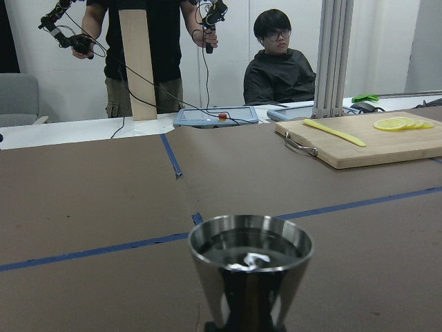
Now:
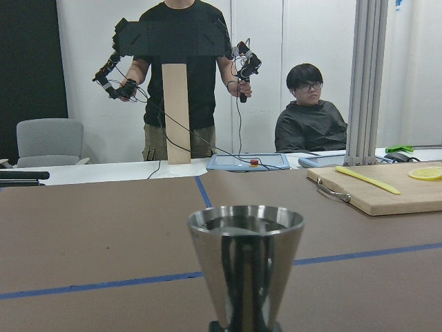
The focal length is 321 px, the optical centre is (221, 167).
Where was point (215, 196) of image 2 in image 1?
[182, 155]
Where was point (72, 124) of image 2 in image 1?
[25, 79]
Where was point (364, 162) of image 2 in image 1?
[332, 113]
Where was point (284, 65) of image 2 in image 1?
[252, 10]
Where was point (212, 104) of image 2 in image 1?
[177, 55]
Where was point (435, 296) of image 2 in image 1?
[396, 247]
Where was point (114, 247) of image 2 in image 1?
[75, 215]
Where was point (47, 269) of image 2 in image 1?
[3, 243]
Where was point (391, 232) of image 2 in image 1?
[356, 185]
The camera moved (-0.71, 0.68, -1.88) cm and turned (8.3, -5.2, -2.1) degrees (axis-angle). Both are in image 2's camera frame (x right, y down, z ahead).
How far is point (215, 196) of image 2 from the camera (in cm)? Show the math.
In image 1: (182, 155)
Lens distortion: small
With the camera's turn undone = (182, 155) rotated by (-8.3, 5.2, 2.1) degrees = (211, 201)
Shift in y = 201 - 196 = 5 px, too small to triangulate
Depth ≈ 58.9 cm
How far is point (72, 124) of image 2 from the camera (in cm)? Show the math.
In image 1: (25, 79)
Lens distortion: small
With the camera's turn undone = (25, 79) rotated by (-8.3, 5.2, 2.1) degrees = (70, 124)
Shift in x = 70 - 72 = -2 px, too small to triangulate
Depth ≈ 213.2 cm
